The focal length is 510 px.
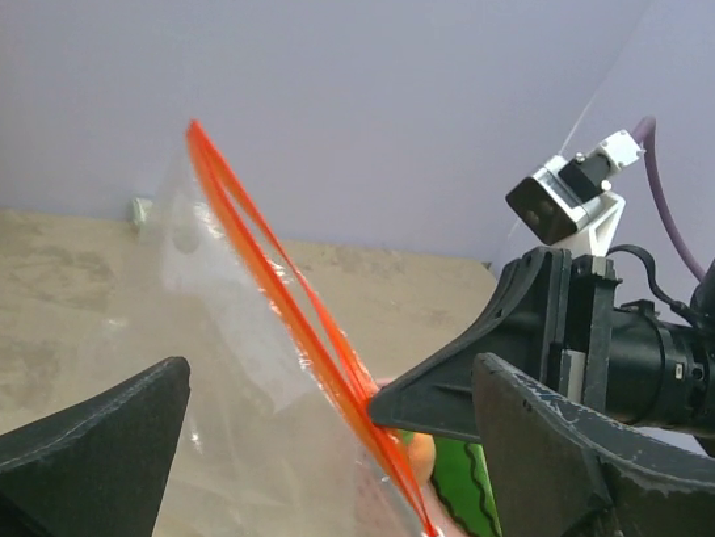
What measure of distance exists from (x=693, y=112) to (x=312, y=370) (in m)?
0.75

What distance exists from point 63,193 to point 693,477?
0.68m

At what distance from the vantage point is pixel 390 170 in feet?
2.59

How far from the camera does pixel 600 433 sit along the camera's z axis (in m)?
0.09

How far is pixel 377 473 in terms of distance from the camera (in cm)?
24.5

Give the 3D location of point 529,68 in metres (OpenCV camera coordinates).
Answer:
(0.263, -0.305, 0.784)

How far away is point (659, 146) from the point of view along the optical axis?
770 millimetres

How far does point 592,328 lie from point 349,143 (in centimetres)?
55.2

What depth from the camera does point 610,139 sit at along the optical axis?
0.877 ft

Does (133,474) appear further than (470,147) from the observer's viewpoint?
No

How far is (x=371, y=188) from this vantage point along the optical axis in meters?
0.79

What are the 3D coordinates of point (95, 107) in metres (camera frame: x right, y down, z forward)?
(-0.293, -0.180, 0.569)

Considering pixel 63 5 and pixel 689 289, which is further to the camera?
pixel 689 289

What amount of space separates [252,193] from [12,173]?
0.28 m

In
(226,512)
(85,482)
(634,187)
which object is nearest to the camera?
(85,482)

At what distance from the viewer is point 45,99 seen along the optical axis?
0.55 meters

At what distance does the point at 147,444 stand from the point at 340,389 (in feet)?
0.45

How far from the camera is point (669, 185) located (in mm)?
751

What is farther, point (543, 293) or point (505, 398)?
point (543, 293)

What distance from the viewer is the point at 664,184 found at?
75.9 cm

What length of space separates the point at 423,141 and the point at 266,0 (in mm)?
306

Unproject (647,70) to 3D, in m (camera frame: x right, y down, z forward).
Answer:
(0.453, -0.309, 0.797)

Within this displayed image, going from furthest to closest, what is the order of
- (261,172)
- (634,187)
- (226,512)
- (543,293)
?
1. (634,187)
2. (261,172)
3. (226,512)
4. (543,293)
